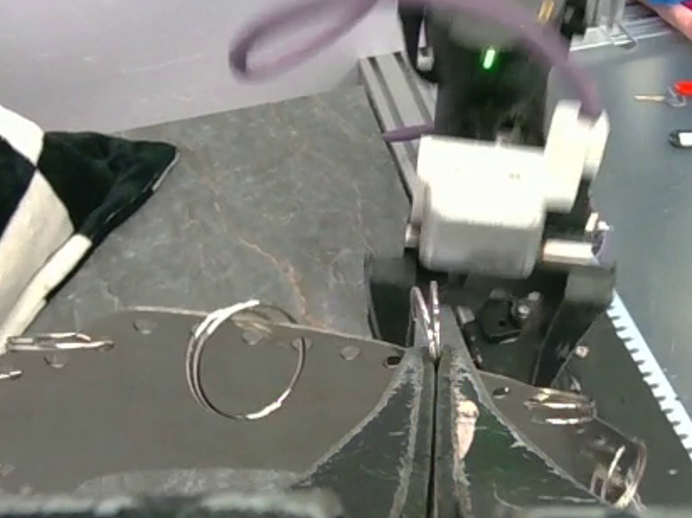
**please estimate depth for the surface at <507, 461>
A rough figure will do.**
0.09 m

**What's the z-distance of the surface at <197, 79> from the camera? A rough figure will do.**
0.80 m

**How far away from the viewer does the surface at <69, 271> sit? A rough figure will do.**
0.65 m

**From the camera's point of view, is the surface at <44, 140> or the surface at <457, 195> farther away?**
the surface at <44, 140>

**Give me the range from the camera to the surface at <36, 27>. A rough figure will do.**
0.73 m

